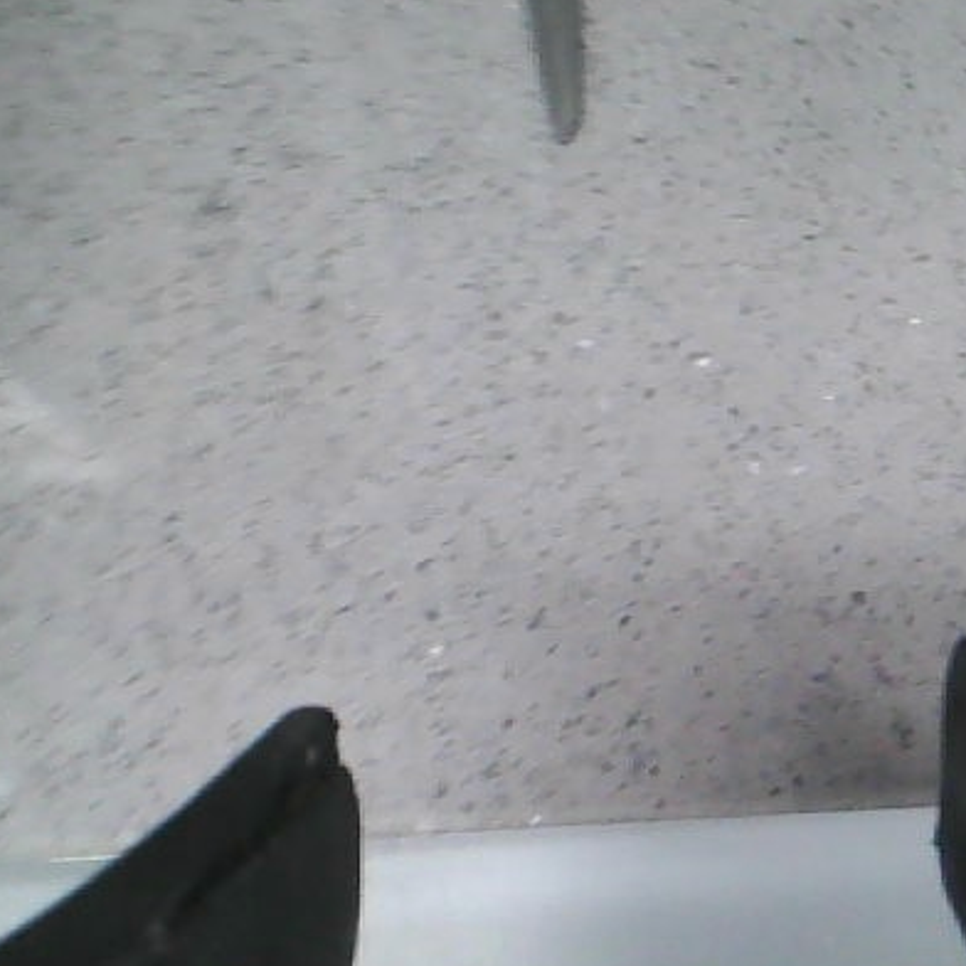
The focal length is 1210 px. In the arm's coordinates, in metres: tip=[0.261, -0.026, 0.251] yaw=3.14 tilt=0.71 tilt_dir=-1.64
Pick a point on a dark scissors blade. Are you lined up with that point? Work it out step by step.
Dark scissors blade: at (555, 18)
Spot straight below the gripper: (624, 849)
Error right in the picture ~ -0.015 m
Error up in the picture ~ 0.204 m
Picture right, in the arm's axes = (cos(yaw), sin(yaw)) = (cos(3.14), sin(3.14)) = (-1.000, 0.002)
Picture up, in the arm's axes = (-sin(yaw), cos(yaw)) = (-0.002, -1.000)
Move = error right * picture right + error up * picture up = -0.015 * (-1.000, 0.002) + 0.204 * (-0.002, -1.000) = (0.015, -0.204) m
Target = tip + move = (0.261, -0.026) + (0.015, -0.204) = (0.276, -0.230) m
Length of the move = sqrt(0.015**2 + (-0.204)**2) = 0.205 m
Lined up (within 0.02 m)? 0.205 >= 0.02, so no
